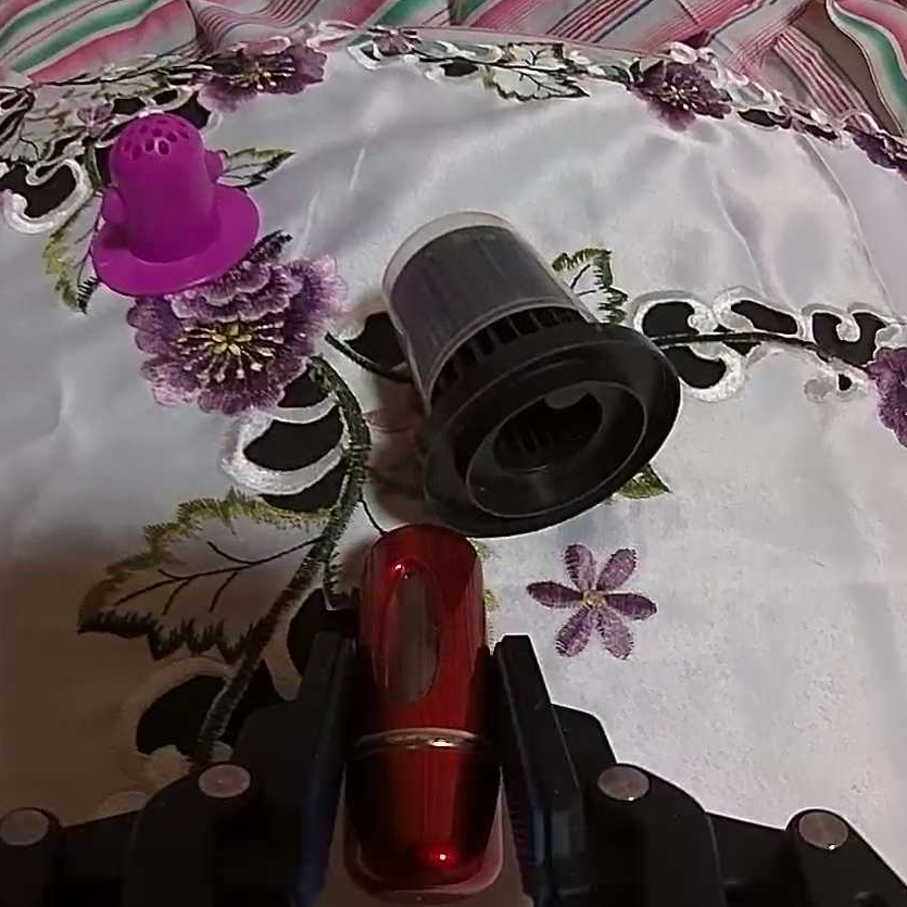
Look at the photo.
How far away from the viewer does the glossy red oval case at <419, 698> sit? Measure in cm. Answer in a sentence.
The glossy red oval case at <419, 698> lies at roughly 10.4 centimeters from the camera.
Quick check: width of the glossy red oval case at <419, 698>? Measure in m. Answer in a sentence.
Side to side, the width of the glossy red oval case at <419, 698> is about 0.021 meters.
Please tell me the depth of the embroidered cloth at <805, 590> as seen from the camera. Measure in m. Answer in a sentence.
The camera is separated from the embroidered cloth at <805, 590> by 0.152 meters.
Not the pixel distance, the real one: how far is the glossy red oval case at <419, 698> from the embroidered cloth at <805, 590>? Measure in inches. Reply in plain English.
Straight-line distance, the glossy red oval case at <419, 698> to the embroidered cloth at <805, 590>: 4.4 inches.
